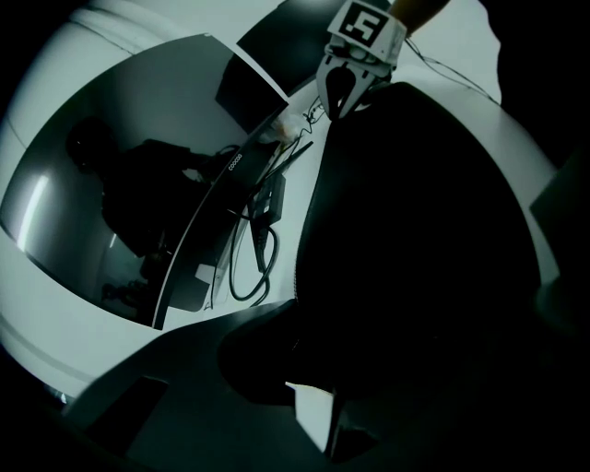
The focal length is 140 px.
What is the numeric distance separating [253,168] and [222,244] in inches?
9.14

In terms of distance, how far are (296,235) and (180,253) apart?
17.5cm

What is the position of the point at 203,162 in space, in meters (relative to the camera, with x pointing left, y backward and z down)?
(0.158, -0.191, -0.119)

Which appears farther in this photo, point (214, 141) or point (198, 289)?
point (198, 289)

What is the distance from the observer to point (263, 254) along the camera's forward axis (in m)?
0.222

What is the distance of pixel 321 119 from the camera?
389 millimetres

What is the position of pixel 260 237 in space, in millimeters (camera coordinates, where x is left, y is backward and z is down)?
(65, -236, 6)

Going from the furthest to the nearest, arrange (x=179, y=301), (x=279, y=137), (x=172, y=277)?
(x=279, y=137), (x=179, y=301), (x=172, y=277)

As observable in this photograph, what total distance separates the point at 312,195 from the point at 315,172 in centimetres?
6.2

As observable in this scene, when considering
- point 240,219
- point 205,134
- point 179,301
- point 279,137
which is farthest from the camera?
point 279,137

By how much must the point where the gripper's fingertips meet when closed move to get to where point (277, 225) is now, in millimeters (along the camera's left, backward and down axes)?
(43, -132, -69)

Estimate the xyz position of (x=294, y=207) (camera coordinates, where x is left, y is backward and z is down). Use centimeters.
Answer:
(0.6, -23.6, -4.5)

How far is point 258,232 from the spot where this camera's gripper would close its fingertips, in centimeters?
16.1

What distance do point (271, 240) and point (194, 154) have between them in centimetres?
19.6

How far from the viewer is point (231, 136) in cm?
22.6

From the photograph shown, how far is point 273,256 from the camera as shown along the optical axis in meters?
0.198

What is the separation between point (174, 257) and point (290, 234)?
0.577ft

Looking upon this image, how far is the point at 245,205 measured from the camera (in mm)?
330

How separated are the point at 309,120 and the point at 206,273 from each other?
24.26 inches

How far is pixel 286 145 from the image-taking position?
429mm

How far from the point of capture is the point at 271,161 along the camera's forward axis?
417mm

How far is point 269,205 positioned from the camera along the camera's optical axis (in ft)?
0.768

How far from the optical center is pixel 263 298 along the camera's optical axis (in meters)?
0.180

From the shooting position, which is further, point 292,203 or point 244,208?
point 244,208

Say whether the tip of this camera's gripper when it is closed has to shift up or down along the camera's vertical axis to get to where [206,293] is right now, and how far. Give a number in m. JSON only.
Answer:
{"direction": "down", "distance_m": 0.082}

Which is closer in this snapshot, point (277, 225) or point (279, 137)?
point (277, 225)
